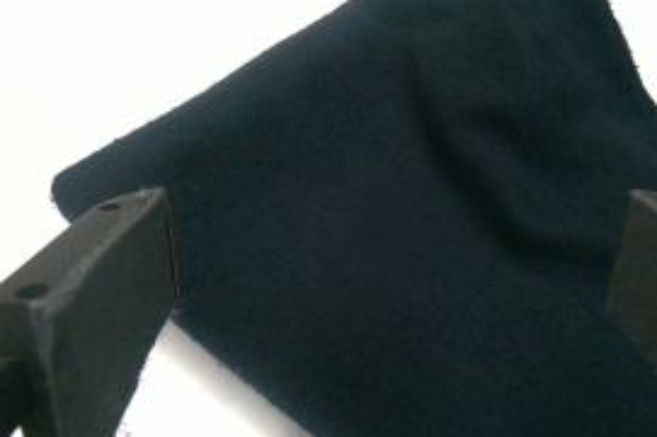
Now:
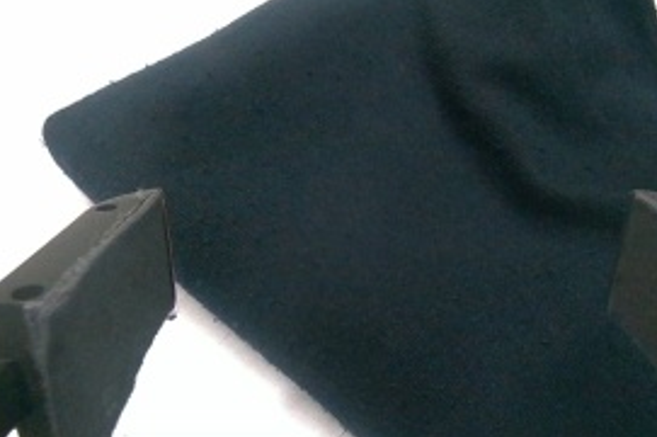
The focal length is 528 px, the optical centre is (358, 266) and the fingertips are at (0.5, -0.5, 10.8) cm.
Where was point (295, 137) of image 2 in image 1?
[290, 185]
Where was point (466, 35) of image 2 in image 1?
[451, 81]
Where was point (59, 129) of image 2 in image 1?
[67, 186]
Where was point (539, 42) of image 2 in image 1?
[519, 86]
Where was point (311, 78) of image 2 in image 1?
[304, 128]
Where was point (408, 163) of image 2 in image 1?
[399, 207]
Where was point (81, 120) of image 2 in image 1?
[87, 176]
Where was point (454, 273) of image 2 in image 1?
[445, 314]
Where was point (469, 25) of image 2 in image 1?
[453, 71]
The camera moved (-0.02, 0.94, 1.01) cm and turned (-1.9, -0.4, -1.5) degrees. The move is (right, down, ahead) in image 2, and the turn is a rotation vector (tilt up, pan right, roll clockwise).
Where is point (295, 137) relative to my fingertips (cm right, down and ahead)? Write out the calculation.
In image 1: (290, 185)
Lens distortion: small
With the camera's turn undone = (290, 185) rotated by (1.9, 0.4, 1.5) degrees = (296, 165)
Parallax in y = 165 − 137 = 28 px
Pixels from centre = 165 − 266 = -101 px
Depth = (focal length × move down − pixels from centre × move ahead) ÷ parallax = (528 × 0.94 − (-101) × 1.01) ÷ 28 = (496.32 − (-102.01)) ÷ 28 = 598.33 ÷ 28 = 21.4 cm
Right of the camera = (x − centre x) × depth ÷ focal length = (295 − 358) × 21.4 ÷ 528 = -2.6 cm
Down from the camera = (y − centre y) × depth ÷ focal length = (137 − 266) × 21.4 ÷ 528 = -5.2 cm
From the fingertips = (right, down, depth) − fingertips = (-2.6, -5.2, 21.4) − (0.5, -0.5, 10.8) = (-3.1, -4.7, 10.6) cm
Is that point where the fingertips would close? no
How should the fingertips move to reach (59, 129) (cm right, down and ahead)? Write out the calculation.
In image 1: (67, 186)
Lens distortion: small
With the camera's turn undone = (67, 186) rotated by (1.9, 0.4, 1.5) degrees = (73, 161)
Parallax in y = 161 − 129 = 32 px
Pixels from centre = 161 − 266 = -105 px
Depth = (focal length × move down − pixels from centre × move ahead) ÷ parallax = (528 × 0.94 − (-105) × 1.01) ÷ 32 = (496.32 − (-106.05)) ÷ 32 = 602.37 ÷ 32 = 18.8 cm
Right of the camera ≈ -10.8 cm
Down from the camera ≈ -4.9 cm
From the fingertips = (right, down, depth) − fingertips = (-10.8, -4.9, 18.8) − (0.5, -0.5, 10.8) = (-11.3, -4.4, 8.0) cm
Is that point where the fingertips would close? no
